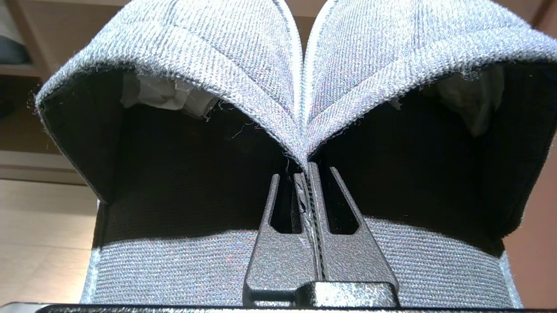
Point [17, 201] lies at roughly 94.1 centimeters from the camera.
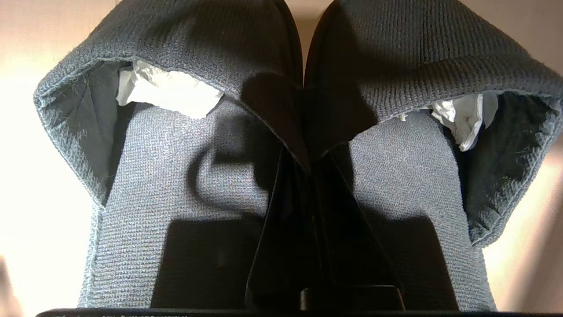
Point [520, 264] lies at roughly 38.5 centimeters from the camera.
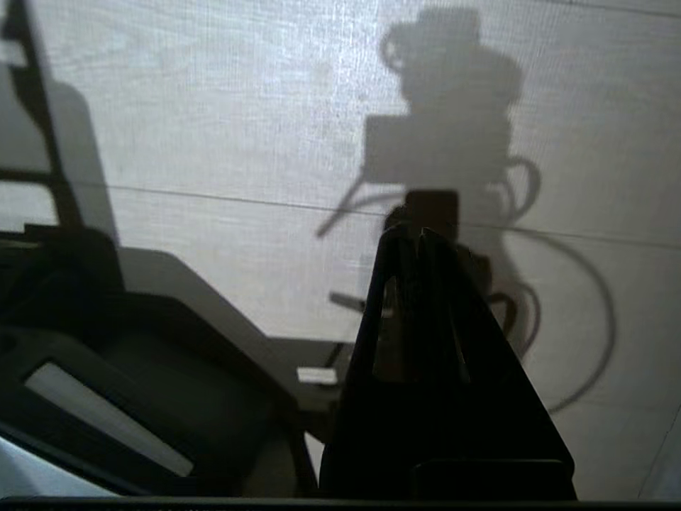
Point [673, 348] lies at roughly 45.9 centimeters from the camera.
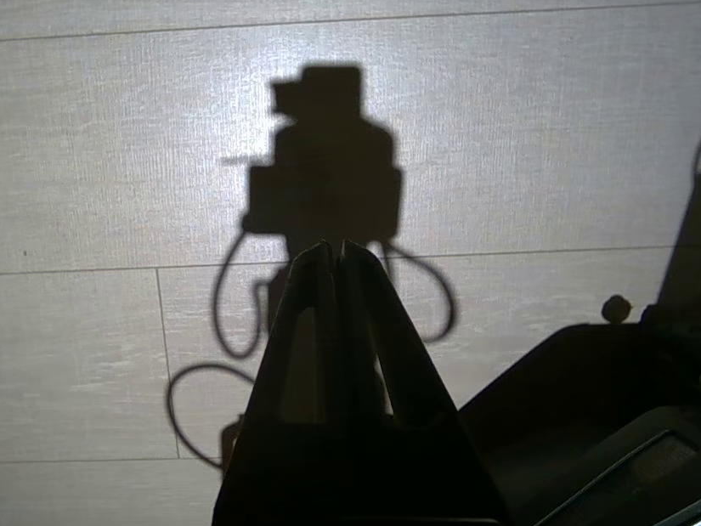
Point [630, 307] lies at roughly 53.3 centimeters from the camera.
